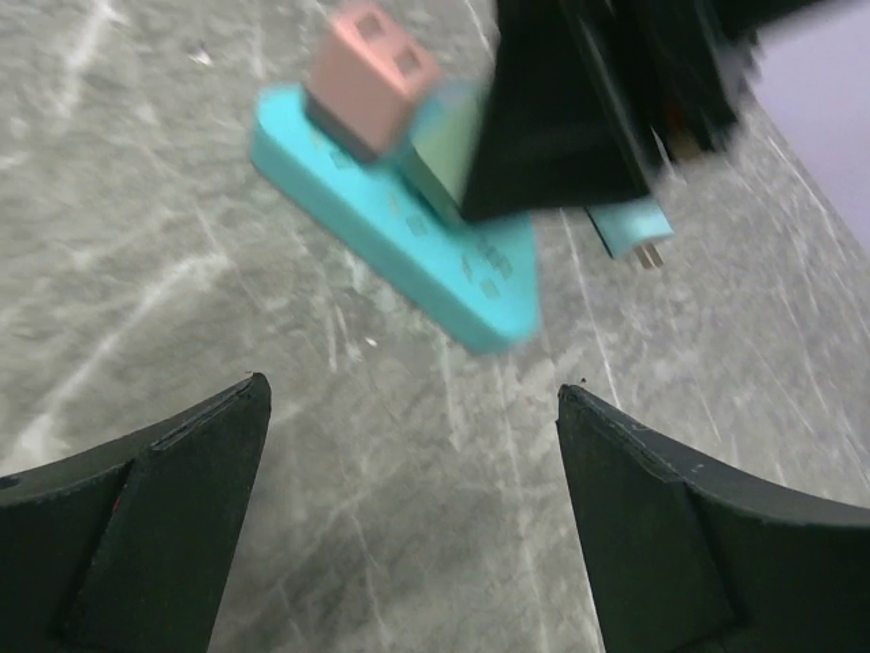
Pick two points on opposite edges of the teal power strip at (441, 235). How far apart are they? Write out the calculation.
Actual span ≈ 14.8 cm
Opposite edges: (271, 90), (537, 317)
Span in pixels = √((537 − 271)² + (317 − 90)²) = 350 px
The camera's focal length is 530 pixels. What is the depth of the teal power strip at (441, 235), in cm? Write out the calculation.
Depth = focal length × actual span / span in pixels = 530 × 14.8 / 350 = 22.4 cm
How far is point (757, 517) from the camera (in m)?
0.060
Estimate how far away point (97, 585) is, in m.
0.075
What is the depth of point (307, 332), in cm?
21.9
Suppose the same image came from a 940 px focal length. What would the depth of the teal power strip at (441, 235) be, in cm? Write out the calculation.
Depth = focal length × actual span / span in pixels = 940 × 14.8 / 350 = 39.7 cm
